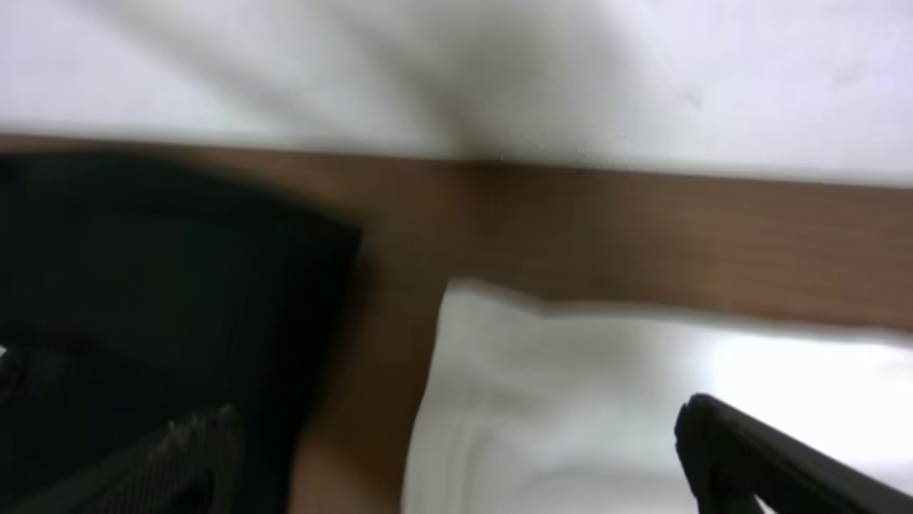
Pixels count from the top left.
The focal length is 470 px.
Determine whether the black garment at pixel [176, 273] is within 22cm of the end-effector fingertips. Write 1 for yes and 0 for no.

1

